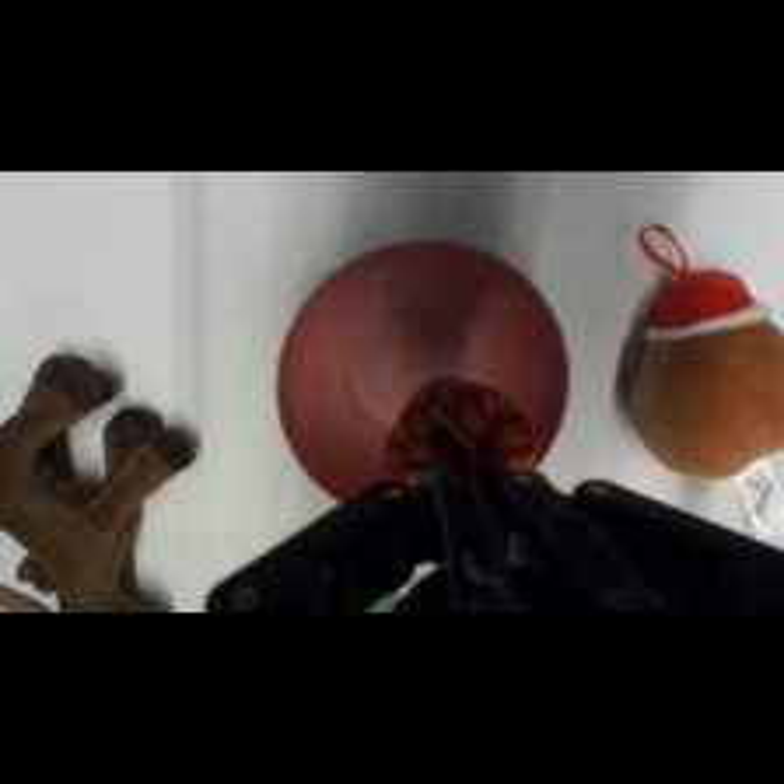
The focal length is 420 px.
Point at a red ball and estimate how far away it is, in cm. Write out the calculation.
Position in the image: (463, 432)
Endpoints: (393, 430), (530, 430)
Size in the image = 530 - 393 = 137 px
Real size ~ 5.2 cm
Distance from the camera = focal length * real size / size in the image = 420 * 5.2 / 137 = 15.9 cm
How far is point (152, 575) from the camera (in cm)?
34.8
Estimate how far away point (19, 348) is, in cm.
30.0
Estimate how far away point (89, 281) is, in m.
0.29
